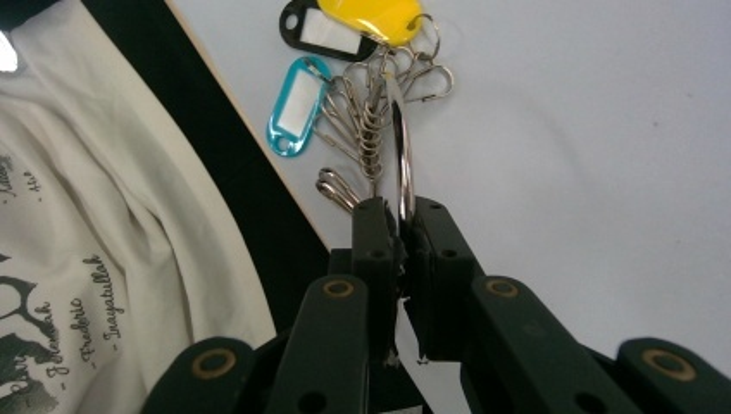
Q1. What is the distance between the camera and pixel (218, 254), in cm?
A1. Approx. 27.7 cm.

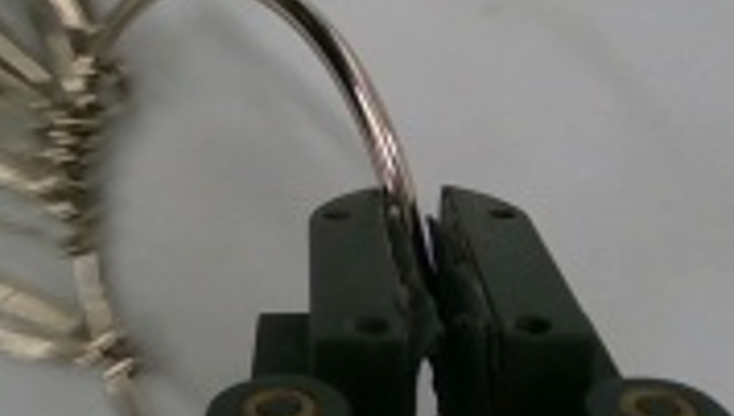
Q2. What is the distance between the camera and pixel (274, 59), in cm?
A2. Approx. 16.1 cm.

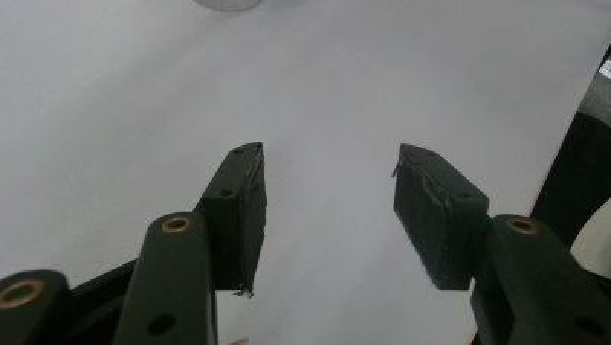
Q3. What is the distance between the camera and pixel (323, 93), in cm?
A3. Approx. 22.5 cm.

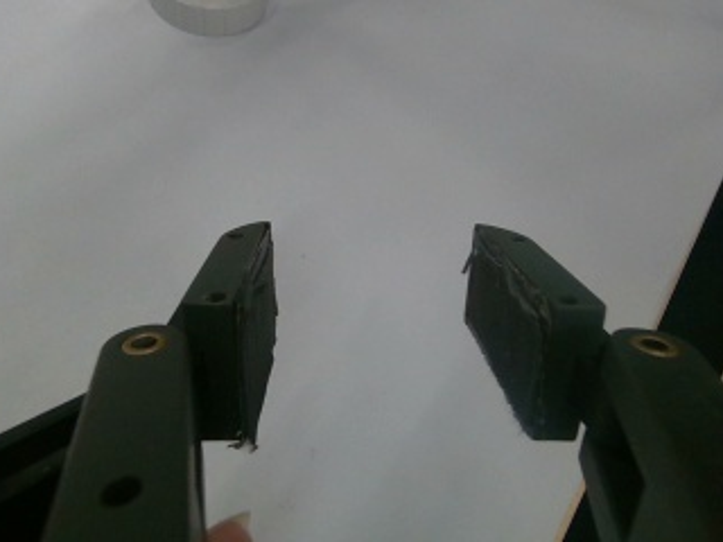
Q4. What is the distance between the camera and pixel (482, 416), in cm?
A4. Approx. 19.0 cm.

